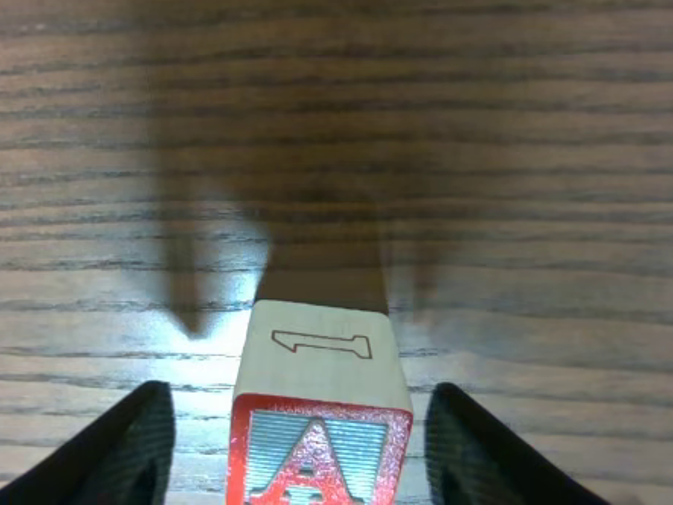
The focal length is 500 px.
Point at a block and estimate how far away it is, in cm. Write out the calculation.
Location: (324, 408)
Opposite edges: (234, 401), (411, 414)
Size in pixels = √((411 - 234)² + (414 - 401)²) = 177 px
Real size ≈ 2.9 cm
Depth = focal length × real size / size in pixels = 500 × 2.9 / 177 = 8.2 cm
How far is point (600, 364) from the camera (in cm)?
11.2
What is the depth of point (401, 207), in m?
0.100
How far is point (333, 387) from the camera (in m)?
0.081
